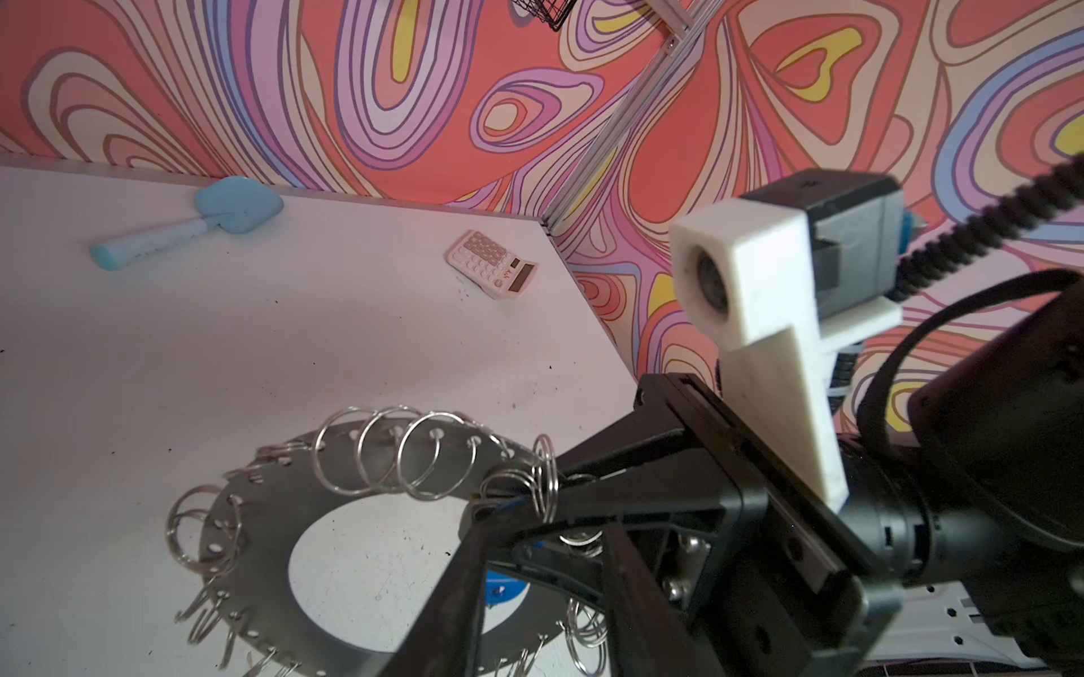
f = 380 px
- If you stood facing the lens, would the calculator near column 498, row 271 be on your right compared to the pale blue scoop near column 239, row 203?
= no
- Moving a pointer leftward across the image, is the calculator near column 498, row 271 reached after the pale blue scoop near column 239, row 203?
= no
